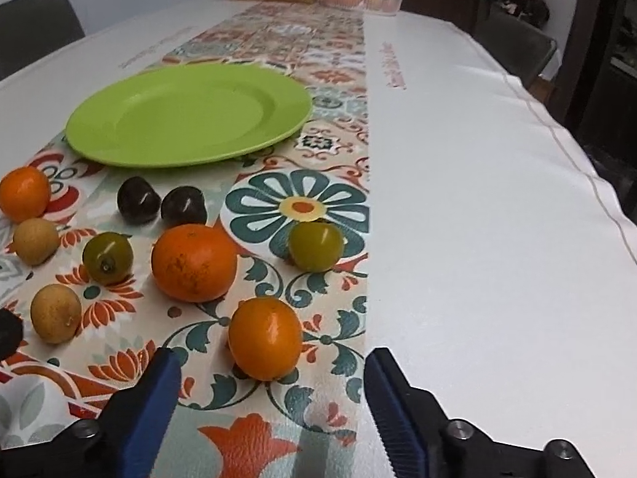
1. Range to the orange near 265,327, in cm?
14.8
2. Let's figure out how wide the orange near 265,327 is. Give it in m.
0.030
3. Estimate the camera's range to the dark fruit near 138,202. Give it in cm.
21.4
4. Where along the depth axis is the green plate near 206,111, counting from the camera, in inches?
13.1
